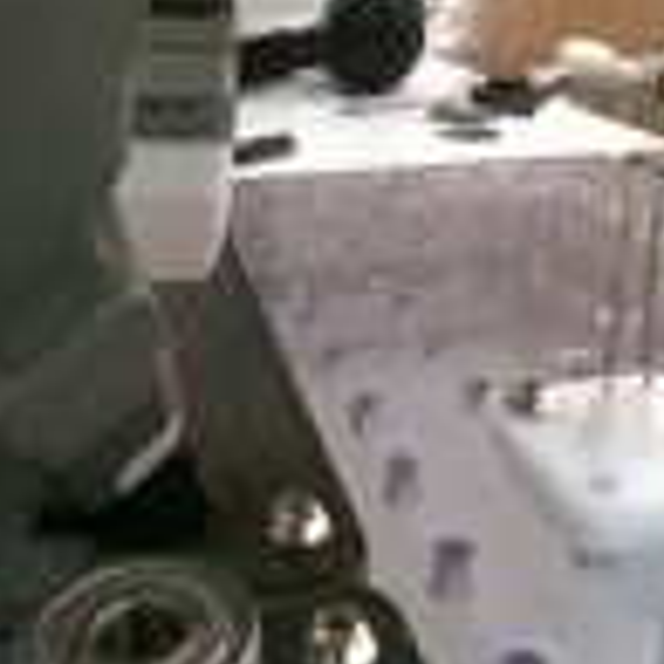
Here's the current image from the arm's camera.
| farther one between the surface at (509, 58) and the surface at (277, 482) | the surface at (509, 58) |
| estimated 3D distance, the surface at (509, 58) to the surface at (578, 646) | 106.5 inches |
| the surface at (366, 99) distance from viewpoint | 38.1 inches |
